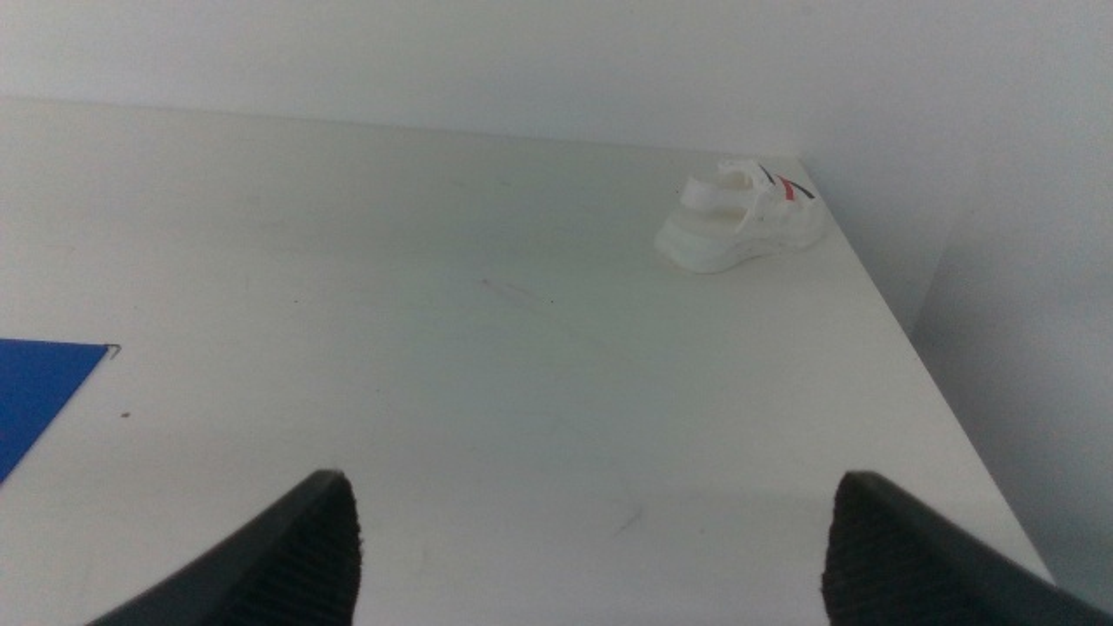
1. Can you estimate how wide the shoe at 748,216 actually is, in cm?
6.4 cm.
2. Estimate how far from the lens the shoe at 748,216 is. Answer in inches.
18.4 in.
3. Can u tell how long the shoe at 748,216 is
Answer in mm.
102 mm.
